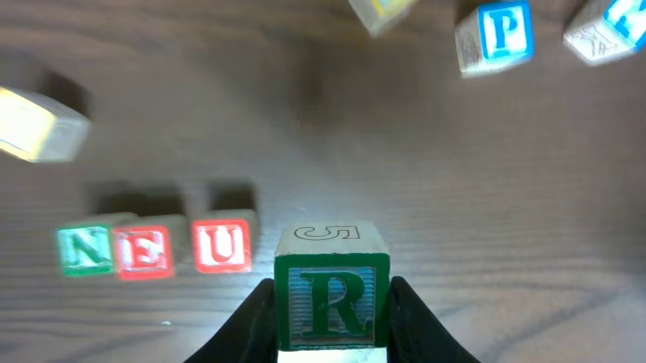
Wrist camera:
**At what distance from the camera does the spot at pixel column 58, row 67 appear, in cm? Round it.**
About 20 centimeters.

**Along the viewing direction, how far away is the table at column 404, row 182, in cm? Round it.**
It's about 22 centimeters away.

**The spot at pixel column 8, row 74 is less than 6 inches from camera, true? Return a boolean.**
False

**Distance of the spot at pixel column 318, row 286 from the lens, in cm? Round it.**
8 centimeters from the camera.

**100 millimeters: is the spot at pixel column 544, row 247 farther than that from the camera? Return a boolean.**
True

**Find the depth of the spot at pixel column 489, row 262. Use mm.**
Close to 225 millimeters.

